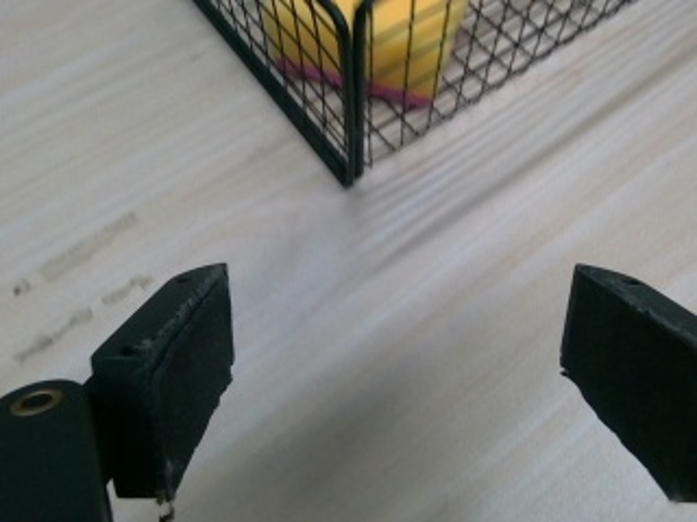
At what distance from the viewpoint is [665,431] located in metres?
0.070

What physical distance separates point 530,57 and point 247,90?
122 mm

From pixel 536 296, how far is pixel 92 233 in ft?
0.545

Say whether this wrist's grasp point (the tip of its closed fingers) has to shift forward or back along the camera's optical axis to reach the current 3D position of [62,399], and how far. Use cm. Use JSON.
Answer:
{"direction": "back", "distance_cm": 5.1}

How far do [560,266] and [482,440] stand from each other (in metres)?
0.066

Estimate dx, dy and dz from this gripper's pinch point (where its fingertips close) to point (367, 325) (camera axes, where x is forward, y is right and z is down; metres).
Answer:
(0.050, -0.005, 0.015)

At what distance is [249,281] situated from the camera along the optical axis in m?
0.171

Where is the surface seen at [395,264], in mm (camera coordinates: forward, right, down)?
(170, 17, 1)

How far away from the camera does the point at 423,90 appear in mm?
189

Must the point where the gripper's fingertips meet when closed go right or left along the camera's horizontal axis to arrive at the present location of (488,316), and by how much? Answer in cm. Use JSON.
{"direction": "right", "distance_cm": 3.6}

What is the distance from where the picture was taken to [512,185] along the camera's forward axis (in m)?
0.178

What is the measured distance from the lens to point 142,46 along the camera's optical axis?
215 millimetres

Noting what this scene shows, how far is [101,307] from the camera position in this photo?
171 mm

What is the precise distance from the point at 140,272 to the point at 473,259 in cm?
12.2

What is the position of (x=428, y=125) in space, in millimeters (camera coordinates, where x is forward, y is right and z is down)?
(190, 32, -55)

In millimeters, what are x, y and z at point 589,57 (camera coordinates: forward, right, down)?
(198, 102, -87)

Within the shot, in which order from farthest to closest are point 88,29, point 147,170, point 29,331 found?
point 88,29 → point 147,170 → point 29,331

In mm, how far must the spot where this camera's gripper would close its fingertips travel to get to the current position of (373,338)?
52

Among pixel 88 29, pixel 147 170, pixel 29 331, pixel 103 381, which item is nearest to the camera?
pixel 103 381

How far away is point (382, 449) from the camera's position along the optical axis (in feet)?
0.488

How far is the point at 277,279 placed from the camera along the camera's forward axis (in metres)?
0.171

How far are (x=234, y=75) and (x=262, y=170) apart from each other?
0.168 feet

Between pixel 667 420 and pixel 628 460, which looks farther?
pixel 628 460

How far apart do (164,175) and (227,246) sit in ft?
0.140

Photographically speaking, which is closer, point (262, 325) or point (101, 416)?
point (101, 416)

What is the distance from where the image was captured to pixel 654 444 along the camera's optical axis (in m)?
0.072

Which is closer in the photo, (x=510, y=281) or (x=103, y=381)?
(x=103, y=381)
